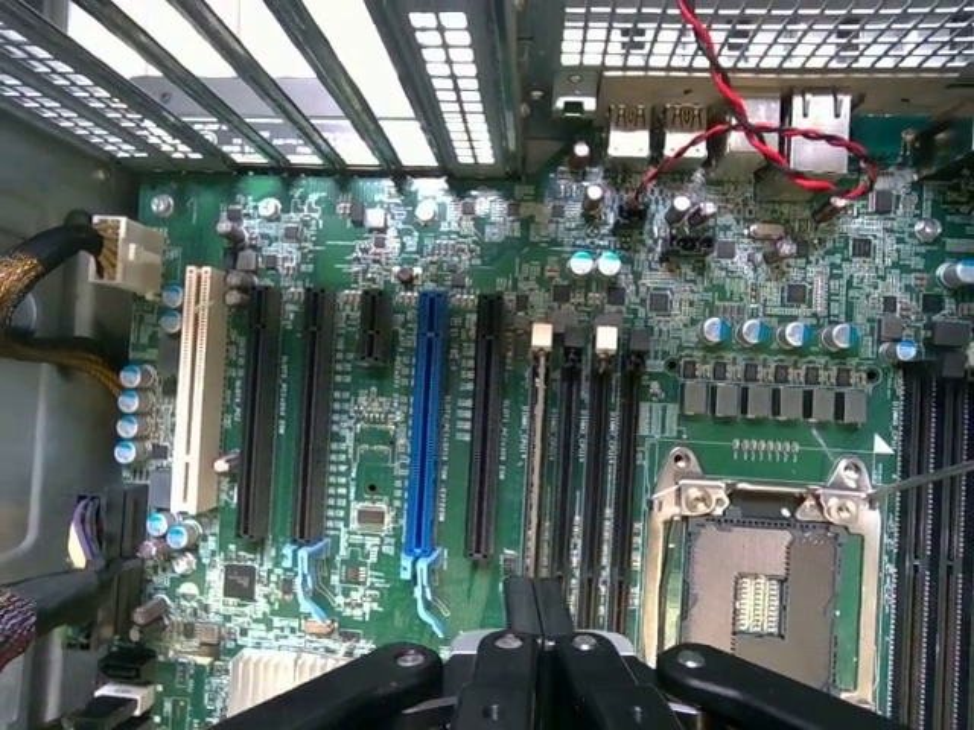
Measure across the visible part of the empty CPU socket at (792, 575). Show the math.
Actual size ≈ 7.7 cm
Edge pixels: (646, 567), (879, 580)
Apparent size = √((879 − 646)² + (580 − 567)²) = 233 px
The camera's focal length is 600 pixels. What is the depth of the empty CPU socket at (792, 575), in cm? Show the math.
Distance = focal length × actual size / apparent size = 600 × 7.7 / 233 = 19.8 cm
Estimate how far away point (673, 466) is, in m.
0.20
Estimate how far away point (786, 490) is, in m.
0.20
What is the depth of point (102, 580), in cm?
16.9
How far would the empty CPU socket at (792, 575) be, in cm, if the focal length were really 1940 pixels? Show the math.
Distance = focal length × actual size / apparent size = 1940 × 7.7 / 233 = 64.1 cm
